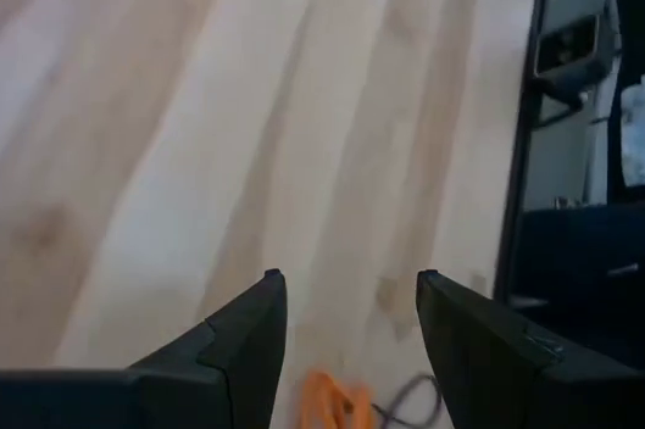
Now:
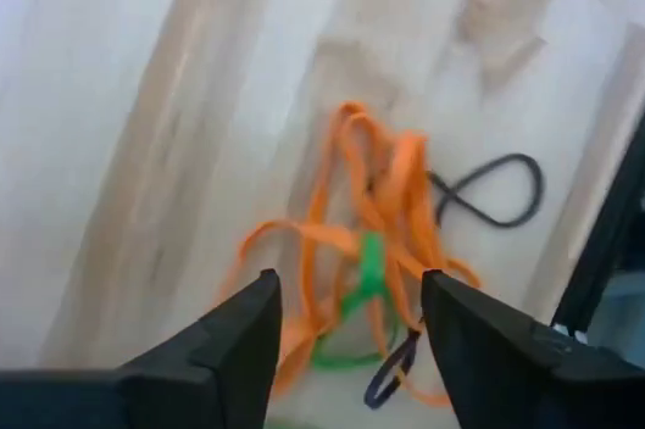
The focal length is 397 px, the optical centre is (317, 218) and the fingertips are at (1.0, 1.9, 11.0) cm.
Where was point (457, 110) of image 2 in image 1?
[384, 354]
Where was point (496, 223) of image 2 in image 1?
[416, 428]
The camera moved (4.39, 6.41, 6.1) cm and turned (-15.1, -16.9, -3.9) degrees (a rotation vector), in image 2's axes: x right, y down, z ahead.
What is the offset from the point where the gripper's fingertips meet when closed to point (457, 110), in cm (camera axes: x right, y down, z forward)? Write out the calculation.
In image 1: (384, 354)
Lens distortion: small
Corrected for the turn = (384, 354) rotated by (15.1, 16.9, 3.9) degrees = (501, 259)
Shift in y = 259 - 110 = 149 px
Pixels from centre = 259 - 218 = 41 px
Depth = (focal length × move down - pixels from centre × move ahead) / shift = (397 × 6.41 - 41 × 6.1) / 149 = (2544.77 - 250.1) / 149 = 2294.67 / 149 = 15.4 cm
Right of the camera = (x - centre x) × depth / focal length = (457 - 317) × 15.4 / 397 = 5.4 cm
Down from the camera = (y - centre y) × depth / focal length = (110 - 218) × 15.4 / 397 = -4.2 cm
Offset = (right, down, depth) - fingertips = (5.4, -4.2, 15.4) - (1.0, 1.9, 11.0) = (4.4, -6.1, 4.4) cm
If I closed now, would that point be between the fingertips? no
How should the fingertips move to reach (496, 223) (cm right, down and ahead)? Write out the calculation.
In image 1: (416, 428)
Lens distortion: small
Corrected for the turn = (416, 428) rotated by (15.1, 16.9, 3.9) degrees = (524, 333)
Shift in y = 333 - 223 = 110 px
Pixels from centre = 333 - 218 = 115 px
Depth = (focal length × move down - pixels from centre × move ahead) / shift = (397 × 6.41 - 115 × 6.1) / 110 = (2544.77 - 701.5) / 110 = 1843.27 / 110 = 16.8 cm
Right of the camera = (x - centre x) × depth / focal length = (496 - 317) × 16.8 / 397 = 7.6 cm
Down from the camera = (y - centre y) × depth / focal length = (223 - 218) × 16.8 / 397 = 0.2 cm
Offset = (right, down, depth) - fingertips = (7.6, 0.2, 16.8) - (1.0, 1.9, 11.0) = (6.6, -1.7, 5.8) cm
If I closed now, would that point be between the fingertips? no
